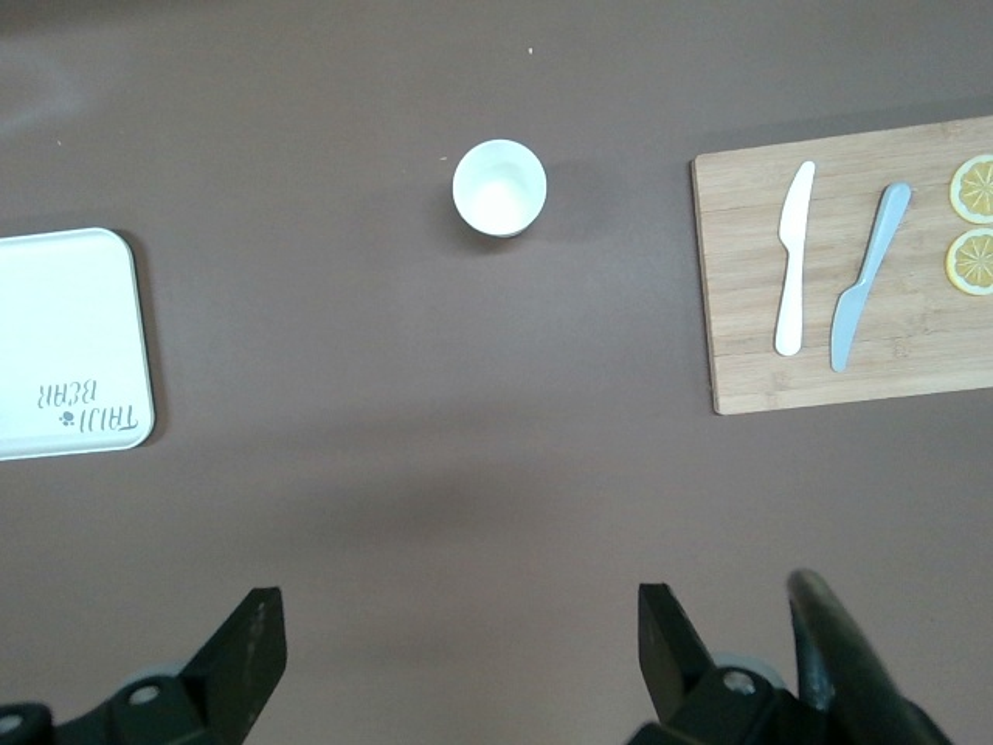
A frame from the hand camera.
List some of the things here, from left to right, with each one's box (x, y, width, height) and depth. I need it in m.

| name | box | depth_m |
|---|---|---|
| white tray | [0, 228, 154, 231] | 0.601 |
| white cup | [453, 140, 93, 97] | 0.549 |
| wooden cutting board | [694, 116, 299, 298] | 0.540 |
| white knife | [774, 161, 42, 194] | 0.538 |
| light blue knife | [830, 182, 81, 190] | 0.529 |

